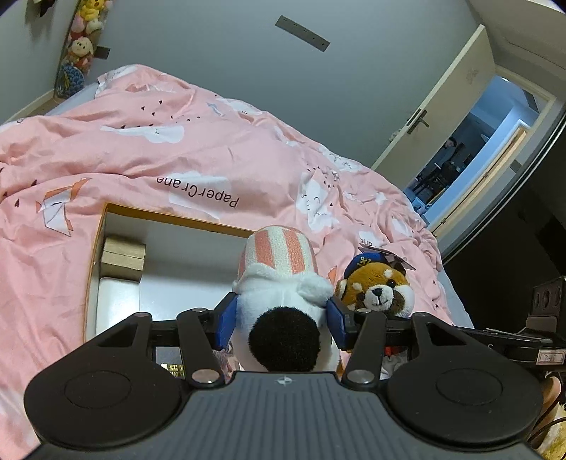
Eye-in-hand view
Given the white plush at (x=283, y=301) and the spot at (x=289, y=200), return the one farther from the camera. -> The spot at (x=289, y=200)
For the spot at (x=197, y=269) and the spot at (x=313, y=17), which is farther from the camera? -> The spot at (x=313, y=17)
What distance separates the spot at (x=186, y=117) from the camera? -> Around 644 mm
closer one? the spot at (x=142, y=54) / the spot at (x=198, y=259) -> The spot at (x=198, y=259)
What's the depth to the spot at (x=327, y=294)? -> Around 134 mm
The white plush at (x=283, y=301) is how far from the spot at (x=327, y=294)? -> Around 24 mm
